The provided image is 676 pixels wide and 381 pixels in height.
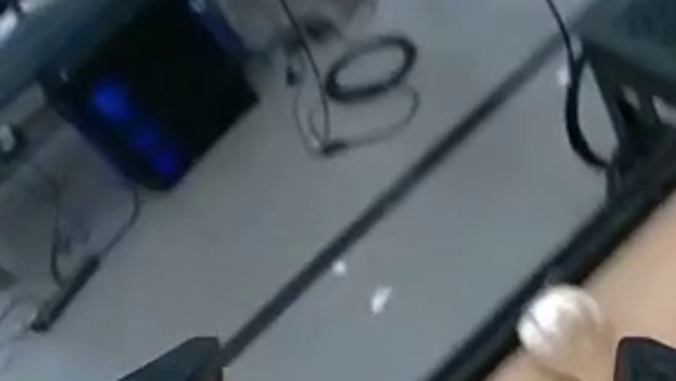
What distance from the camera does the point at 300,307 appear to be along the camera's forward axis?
1.816 meters

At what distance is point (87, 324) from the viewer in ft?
7.359

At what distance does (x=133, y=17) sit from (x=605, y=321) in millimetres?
2092

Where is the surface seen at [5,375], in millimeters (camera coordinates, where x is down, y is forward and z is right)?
(567, 2278, -1017)

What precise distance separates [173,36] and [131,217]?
0.606 meters

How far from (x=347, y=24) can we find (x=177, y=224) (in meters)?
0.888

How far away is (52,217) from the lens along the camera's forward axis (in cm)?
277.6

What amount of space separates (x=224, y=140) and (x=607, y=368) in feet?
7.234

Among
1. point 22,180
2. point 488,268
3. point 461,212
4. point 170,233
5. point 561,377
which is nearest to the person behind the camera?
point 561,377

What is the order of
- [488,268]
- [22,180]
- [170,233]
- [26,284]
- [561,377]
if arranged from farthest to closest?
[22,180], [26,284], [170,233], [488,268], [561,377]

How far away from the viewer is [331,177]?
2088mm

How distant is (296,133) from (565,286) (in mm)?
1948

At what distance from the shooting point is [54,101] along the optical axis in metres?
2.261

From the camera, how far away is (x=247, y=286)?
1.964 meters

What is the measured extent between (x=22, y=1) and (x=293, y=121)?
3.735 feet

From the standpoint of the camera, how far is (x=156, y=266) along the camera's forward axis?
224.6cm

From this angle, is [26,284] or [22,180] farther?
[22,180]

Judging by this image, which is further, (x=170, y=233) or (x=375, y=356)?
(x=170, y=233)

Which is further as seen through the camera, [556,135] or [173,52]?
[173,52]

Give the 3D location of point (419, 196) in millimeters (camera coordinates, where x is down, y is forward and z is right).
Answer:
(17, 1856, 201)

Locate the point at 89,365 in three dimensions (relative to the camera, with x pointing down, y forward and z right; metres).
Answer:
(0.496, 2.100, -0.700)

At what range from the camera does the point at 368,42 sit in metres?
2.461

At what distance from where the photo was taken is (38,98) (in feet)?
8.366
